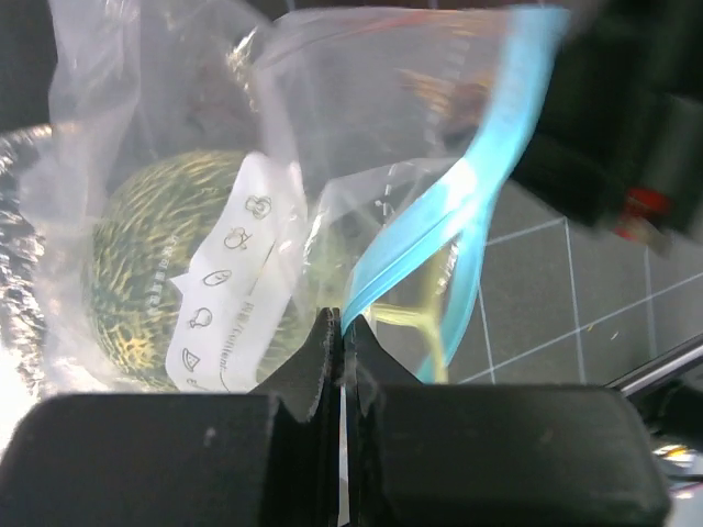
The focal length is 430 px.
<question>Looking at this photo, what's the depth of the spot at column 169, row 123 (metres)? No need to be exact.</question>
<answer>It's roughly 0.26 metres from the lens.</answer>
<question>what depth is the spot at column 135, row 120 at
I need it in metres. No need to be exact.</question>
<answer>About 0.25 metres.</answer>
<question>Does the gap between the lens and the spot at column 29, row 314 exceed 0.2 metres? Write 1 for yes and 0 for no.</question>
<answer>1</answer>
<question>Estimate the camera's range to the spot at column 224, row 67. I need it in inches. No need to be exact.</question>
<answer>11 inches, roughly.</answer>
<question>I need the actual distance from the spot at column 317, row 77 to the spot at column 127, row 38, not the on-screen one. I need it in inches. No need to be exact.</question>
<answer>Roughly 5 inches.</answer>
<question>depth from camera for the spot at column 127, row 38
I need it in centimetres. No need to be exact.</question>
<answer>Roughly 24 centimetres from the viewpoint.</answer>
